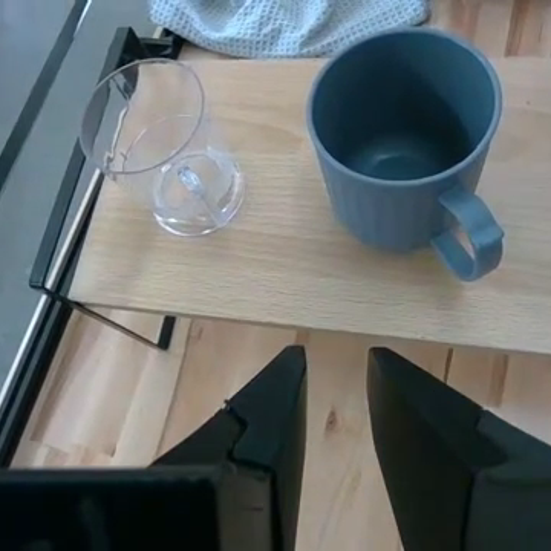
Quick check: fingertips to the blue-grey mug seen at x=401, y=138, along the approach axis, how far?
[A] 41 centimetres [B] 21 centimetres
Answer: B
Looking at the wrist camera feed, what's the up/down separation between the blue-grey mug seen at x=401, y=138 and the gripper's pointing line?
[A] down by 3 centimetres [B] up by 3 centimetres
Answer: B
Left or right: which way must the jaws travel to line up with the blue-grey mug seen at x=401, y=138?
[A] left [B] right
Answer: B
